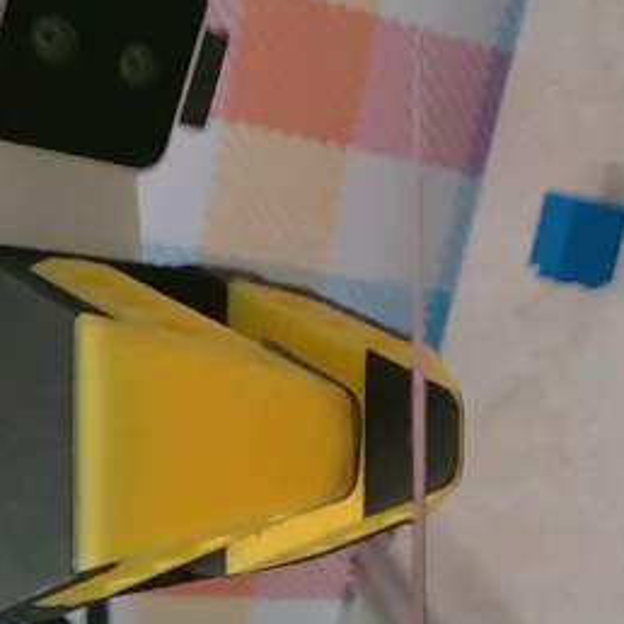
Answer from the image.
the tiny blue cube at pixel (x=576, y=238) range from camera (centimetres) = 46.1
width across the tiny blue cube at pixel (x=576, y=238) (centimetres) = 4.3
